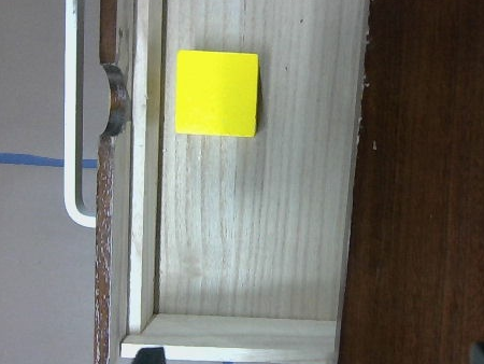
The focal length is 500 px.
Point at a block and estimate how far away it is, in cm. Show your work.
Location: (216, 88)
Opposite edges: (214, 135), (218, 52)
Size in pixels = √((218 - 214)² + (135 - 52)²) = 83 px
Physical size ≈ 4.9 cm
Distance = focal length × physical size / size in pixels = 500 × 4.9 / 83 = 29.5 cm
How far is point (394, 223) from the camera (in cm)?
27.3
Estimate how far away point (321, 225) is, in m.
0.36
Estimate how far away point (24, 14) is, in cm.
45.1
